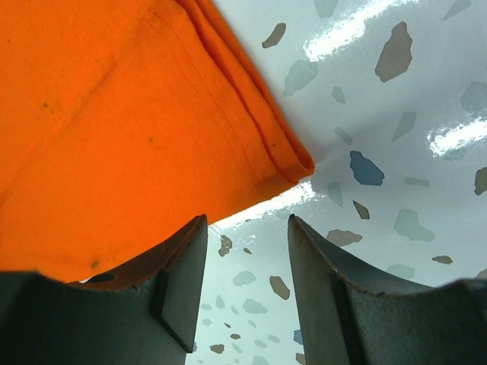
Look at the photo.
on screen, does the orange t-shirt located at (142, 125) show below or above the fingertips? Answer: above
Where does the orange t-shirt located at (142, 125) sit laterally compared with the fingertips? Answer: 2.6 inches left
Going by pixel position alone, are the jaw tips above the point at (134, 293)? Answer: yes
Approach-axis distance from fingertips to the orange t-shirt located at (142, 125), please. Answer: approximately 2.8 inches
